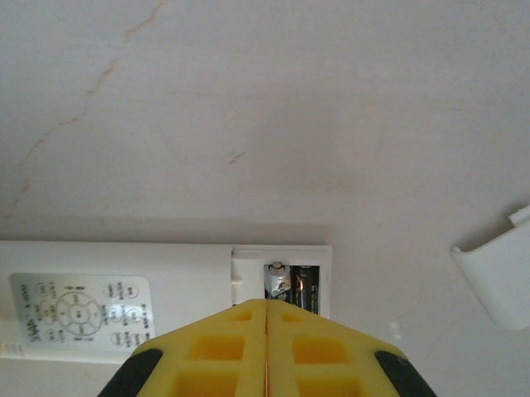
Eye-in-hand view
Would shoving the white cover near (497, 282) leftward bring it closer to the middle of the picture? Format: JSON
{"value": "yes"}
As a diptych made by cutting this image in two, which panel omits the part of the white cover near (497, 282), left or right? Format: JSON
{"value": "left"}
